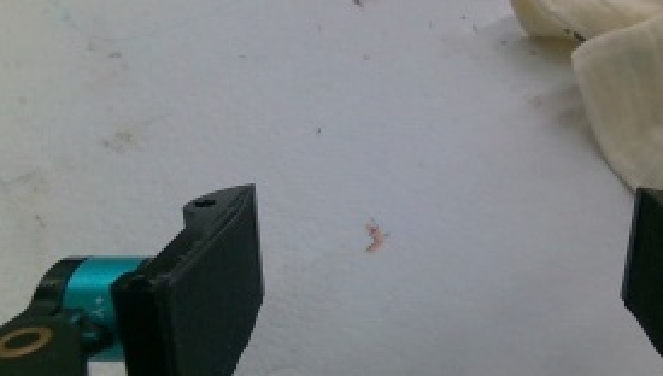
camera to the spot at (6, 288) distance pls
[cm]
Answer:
Maybe 17.4 centimetres.
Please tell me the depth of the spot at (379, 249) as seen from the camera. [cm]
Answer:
The spot at (379, 249) sits about 17.0 centimetres away.
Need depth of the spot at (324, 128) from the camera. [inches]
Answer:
The depth is 8.1 inches.
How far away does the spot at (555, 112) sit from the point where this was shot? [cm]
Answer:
20.2 centimetres.
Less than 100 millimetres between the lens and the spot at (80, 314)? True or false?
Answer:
True
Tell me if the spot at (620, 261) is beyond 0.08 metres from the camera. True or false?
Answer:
True
